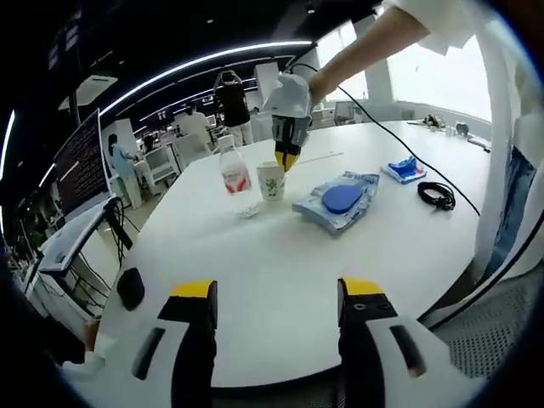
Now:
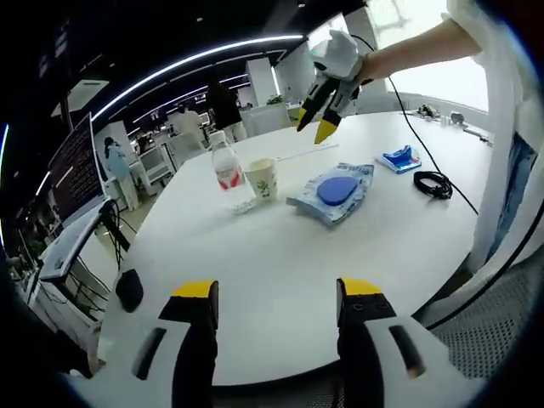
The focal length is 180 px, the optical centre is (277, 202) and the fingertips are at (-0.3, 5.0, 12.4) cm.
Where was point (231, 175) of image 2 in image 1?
[238, 180]
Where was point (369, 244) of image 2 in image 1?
[372, 252]
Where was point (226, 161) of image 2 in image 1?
[234, 165]
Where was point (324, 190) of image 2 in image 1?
[329, 198]
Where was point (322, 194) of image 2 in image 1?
[327, 201]
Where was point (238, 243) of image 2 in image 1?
[242, 247]
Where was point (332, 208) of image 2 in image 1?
[337, 216]
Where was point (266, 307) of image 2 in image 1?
[268, 310]
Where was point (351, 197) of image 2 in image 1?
[356, 206]
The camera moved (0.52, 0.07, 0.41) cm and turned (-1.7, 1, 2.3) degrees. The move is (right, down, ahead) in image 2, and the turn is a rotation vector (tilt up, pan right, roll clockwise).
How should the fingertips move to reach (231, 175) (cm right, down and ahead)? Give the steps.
In image 1: (238, 180)
Lens distortion: small
With the camera's turn undone = (238, 180) rotated by (1.7, -1, -2.3) degrees = (234, 176)
Shift in x = 234 - 231 = 3 px, too small to triangulate
Depth ~ 34.0 cm
Right of the camera ~ -9.0 cm
Down from the camera ~ -5.2 cm
Offset = (right, down, depth) - fingertips = (-9.0, -5.2, 34.0) - (-0.3, 5.0, 12.4) = (-8.7, -10.2, 21.6) cm
Is that point where the fingertips would close? no
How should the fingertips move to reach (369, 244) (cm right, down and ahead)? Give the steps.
In image 1: (372, 252)
Lens distortion: too large to triangulate
Depth ~ 23.8 cm
Right of the camera ~ 13.6 cm
Down from the camera ~ 6.3 cm
Offset = (right, down, depth) - fingertips = (13.6, 6.3, 23.8) - (-0.3, 5.0, 12.4) = (13.9, 1.3, 11.4) cm
Is that point where the fingertips would close? no
